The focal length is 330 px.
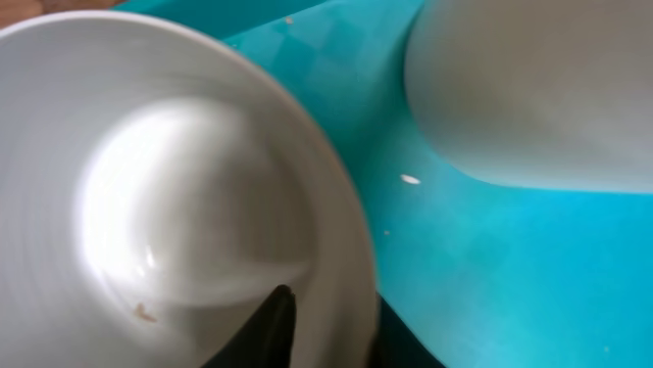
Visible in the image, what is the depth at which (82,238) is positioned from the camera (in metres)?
0.112

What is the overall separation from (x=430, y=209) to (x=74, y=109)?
0.114 metres

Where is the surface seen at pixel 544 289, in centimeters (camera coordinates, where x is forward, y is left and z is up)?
(11.2, -7.4, -3.6)

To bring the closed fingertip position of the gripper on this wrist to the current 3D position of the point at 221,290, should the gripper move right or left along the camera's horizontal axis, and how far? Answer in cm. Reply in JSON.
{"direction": "left", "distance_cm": 3.6}

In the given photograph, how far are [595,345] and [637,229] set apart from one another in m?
0.042

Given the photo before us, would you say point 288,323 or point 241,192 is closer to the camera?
point 288,323

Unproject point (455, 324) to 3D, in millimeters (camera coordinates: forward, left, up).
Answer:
(116, -45, -49)

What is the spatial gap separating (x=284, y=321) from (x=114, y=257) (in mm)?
75

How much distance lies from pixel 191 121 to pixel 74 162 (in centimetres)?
4.0

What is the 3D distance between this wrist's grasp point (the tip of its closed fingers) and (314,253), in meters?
0.019

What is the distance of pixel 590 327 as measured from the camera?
112 millimetres

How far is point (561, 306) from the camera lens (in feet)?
0.367

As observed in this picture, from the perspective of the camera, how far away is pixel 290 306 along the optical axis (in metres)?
0.086

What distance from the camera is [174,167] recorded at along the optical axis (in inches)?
4.42

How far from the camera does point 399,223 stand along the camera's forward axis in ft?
0.372

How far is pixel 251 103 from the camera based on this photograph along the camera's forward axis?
10.3cm

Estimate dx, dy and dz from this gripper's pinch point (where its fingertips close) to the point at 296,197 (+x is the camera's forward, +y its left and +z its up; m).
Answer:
(0.014, 0.009, 0.029)

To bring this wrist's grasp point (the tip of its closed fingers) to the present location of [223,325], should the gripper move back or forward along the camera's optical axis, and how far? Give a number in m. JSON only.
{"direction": "forward", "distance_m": 0.023}

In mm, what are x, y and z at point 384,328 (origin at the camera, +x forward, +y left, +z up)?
(70, -12, -30)

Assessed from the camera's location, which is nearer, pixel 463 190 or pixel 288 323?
pixel 288 323

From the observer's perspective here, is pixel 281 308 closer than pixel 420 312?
Yes

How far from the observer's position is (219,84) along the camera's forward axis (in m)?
0.100

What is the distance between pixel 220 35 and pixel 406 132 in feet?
0.230

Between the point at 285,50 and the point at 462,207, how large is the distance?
7.9cm

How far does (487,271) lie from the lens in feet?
0.370
